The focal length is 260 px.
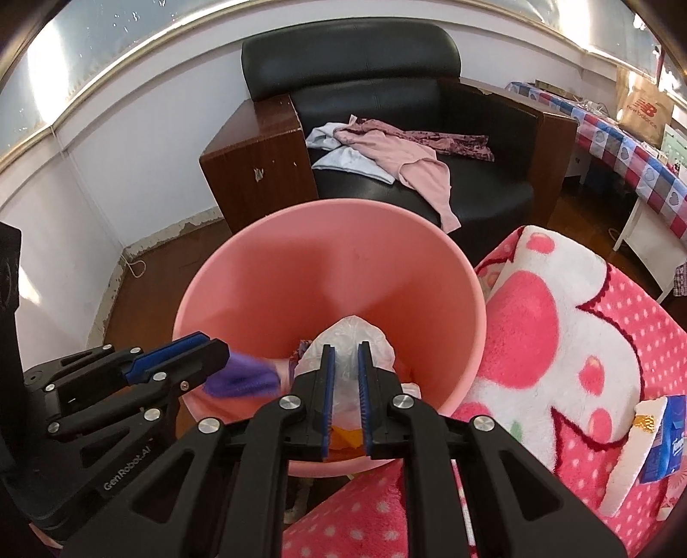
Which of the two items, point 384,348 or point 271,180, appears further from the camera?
point 271,180

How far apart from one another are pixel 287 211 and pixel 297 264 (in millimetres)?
58

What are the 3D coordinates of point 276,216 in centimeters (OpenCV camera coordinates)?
(-6.4, -6.2, 23.7)

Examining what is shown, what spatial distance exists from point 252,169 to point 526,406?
1.512 ft

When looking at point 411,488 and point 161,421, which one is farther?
point 161,421

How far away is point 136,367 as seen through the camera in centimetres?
10.1

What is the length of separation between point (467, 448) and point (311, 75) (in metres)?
0.957

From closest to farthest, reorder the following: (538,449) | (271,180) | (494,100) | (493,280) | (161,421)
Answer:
(161,421)
(538,449)
(493,280)
(271,180)
(494,100)

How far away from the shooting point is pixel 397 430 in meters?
0.071

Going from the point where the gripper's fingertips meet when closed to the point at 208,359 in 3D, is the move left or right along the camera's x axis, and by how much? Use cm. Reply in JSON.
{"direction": "left", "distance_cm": 7.6}

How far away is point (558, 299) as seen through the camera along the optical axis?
161 millimetres

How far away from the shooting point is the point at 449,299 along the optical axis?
18.7cm

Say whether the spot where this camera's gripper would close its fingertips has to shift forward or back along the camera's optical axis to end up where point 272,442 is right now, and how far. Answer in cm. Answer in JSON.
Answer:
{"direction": "back", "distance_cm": 6.9}

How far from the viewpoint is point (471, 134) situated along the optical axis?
68.3 cm

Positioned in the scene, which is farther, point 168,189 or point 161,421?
point 168,189

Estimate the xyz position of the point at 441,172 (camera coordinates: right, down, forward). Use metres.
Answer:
(0.217, -0.247, 0.530)

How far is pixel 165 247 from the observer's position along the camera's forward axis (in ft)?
3.884

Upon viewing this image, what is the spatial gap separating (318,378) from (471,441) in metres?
0.059

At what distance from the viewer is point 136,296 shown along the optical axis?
979 millimetres

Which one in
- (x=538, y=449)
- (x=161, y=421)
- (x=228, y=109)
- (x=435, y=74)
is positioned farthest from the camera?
(x=228, y=109)

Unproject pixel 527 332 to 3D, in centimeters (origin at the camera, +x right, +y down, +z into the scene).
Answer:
(13.0, 3.5, 15.3)

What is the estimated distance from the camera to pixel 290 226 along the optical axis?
0.246m

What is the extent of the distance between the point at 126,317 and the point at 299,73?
122.8 cm

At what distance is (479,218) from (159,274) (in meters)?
1.308

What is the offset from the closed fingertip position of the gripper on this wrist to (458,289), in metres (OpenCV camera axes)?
(0.079, -0.032, 0.044)

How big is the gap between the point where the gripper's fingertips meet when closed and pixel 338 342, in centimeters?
0.8

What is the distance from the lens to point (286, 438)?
0.068 m
